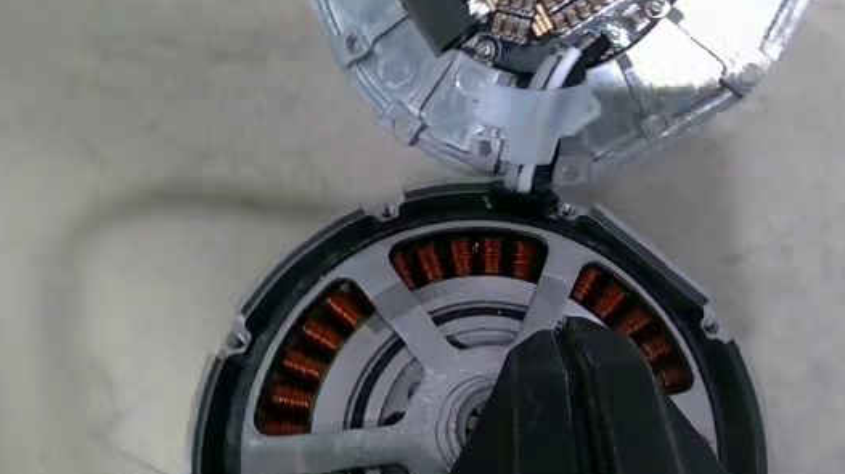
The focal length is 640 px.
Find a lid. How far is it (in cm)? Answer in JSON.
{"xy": [516, 39], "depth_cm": 11.3}
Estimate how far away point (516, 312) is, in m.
0.11
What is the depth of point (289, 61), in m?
0.16
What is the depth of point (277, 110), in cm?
15.1
